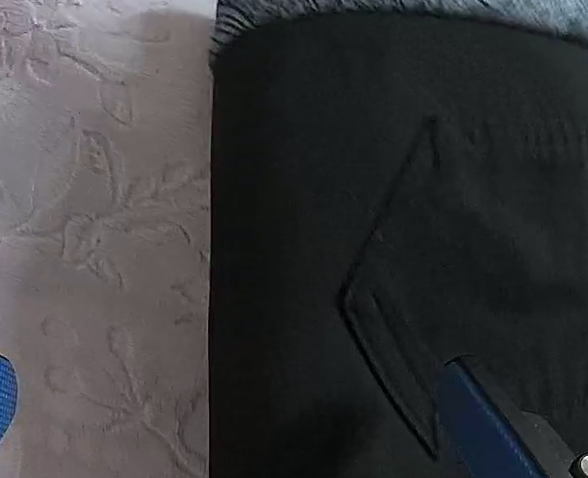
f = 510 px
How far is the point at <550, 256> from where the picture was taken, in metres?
~0.143 metres

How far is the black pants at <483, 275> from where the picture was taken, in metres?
~0.138 metres

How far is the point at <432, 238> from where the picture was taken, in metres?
~0.135 metres

